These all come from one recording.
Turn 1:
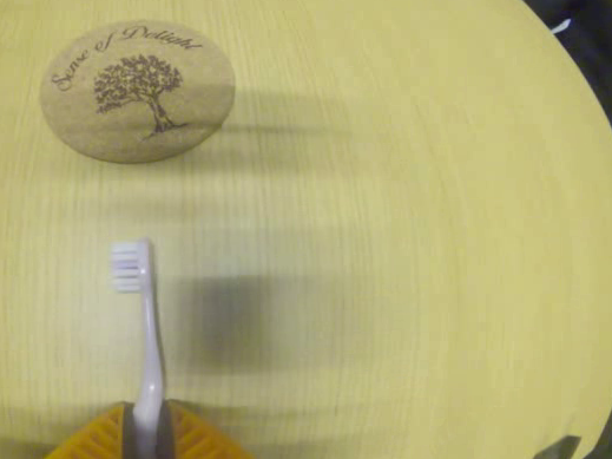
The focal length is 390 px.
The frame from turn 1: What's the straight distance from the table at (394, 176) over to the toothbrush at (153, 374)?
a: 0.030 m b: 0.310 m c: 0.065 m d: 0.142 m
d
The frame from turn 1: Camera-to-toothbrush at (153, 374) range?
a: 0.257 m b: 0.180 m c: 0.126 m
c
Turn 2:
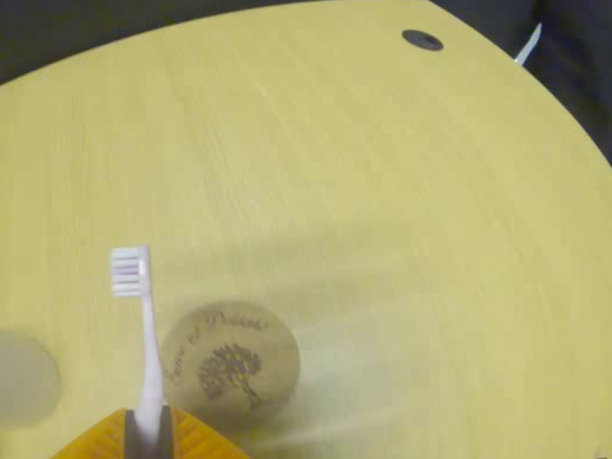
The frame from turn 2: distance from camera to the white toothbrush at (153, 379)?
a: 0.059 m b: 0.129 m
b
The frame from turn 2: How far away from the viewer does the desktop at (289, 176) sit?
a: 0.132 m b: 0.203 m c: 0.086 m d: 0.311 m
d
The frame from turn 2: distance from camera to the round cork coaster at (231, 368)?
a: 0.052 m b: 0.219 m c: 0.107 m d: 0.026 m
b
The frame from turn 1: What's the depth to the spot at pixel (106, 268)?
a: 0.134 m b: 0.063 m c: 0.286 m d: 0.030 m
a
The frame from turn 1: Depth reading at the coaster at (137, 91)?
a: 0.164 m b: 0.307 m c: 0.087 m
a
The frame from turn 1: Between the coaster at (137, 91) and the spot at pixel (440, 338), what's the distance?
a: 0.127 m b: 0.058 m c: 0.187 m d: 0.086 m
c
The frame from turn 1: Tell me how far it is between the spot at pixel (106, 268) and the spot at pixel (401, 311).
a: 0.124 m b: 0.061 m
a
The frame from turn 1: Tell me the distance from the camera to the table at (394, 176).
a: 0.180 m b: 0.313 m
a
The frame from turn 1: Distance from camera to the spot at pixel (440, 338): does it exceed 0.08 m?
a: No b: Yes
b
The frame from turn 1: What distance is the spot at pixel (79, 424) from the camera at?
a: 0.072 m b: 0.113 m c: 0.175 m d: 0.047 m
b
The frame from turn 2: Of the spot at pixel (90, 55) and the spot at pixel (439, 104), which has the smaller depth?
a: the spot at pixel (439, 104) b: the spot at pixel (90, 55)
a
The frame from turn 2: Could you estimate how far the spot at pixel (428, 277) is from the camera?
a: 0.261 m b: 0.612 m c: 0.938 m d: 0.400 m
a
